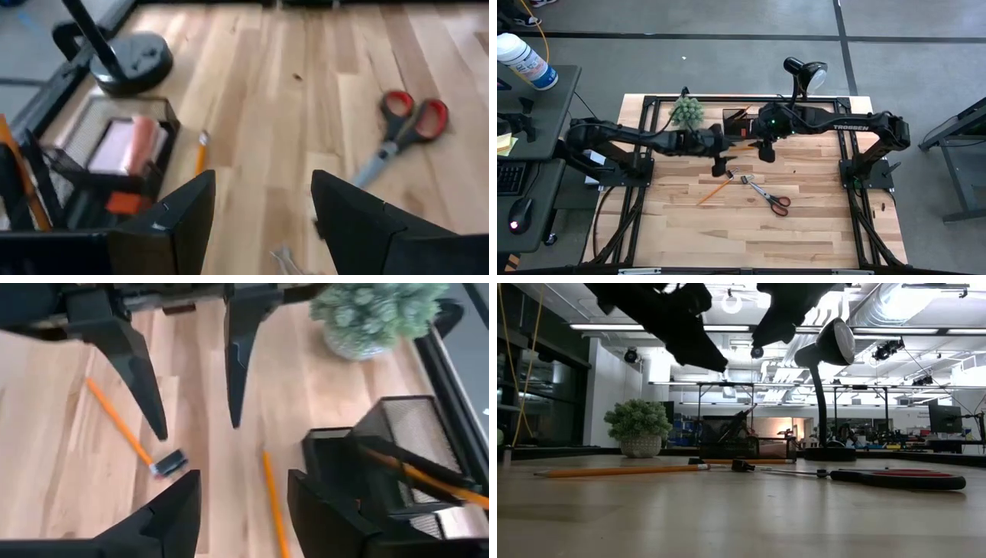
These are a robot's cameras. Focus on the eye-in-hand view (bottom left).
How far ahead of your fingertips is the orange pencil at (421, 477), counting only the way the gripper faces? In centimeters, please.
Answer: 11.1 cm.
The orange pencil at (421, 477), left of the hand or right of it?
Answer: Right.
